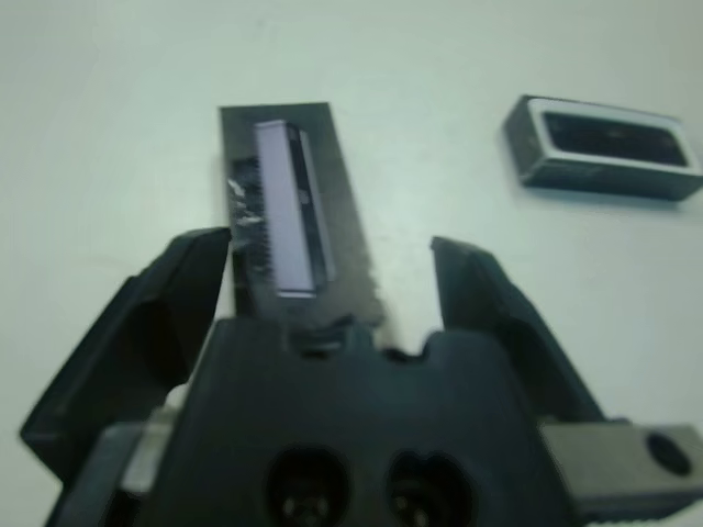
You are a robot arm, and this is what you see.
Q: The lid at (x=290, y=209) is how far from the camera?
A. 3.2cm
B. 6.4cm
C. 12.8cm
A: C
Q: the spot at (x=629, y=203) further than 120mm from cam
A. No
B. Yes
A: B
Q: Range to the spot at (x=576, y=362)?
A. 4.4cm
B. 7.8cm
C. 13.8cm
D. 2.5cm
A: C
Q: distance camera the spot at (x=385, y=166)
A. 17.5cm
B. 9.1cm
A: A
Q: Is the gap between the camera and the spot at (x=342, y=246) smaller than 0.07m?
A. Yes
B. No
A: B
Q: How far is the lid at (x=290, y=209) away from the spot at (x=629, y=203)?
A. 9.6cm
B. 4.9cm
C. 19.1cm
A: C
